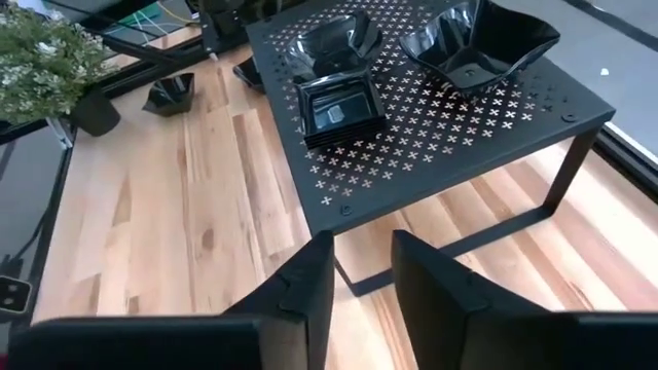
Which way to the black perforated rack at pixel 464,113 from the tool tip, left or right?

right

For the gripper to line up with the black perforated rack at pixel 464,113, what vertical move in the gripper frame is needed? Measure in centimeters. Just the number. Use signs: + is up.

1.7

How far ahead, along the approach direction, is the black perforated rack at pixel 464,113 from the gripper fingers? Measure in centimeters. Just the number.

16.6

